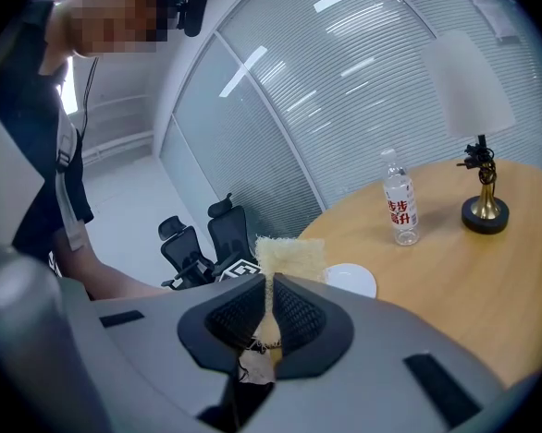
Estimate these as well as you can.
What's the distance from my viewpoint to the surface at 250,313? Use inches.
Depth: 3 in.
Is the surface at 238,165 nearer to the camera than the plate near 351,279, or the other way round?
It looks like the plate near 351,279 is nearer.
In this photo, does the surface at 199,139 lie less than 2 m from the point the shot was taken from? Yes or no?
yes
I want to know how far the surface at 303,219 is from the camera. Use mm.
It's about 1110 mm away.
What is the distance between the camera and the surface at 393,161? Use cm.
Roughly 20 cm from the viewpoint.
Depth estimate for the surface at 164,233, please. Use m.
Close to 1.20 m.
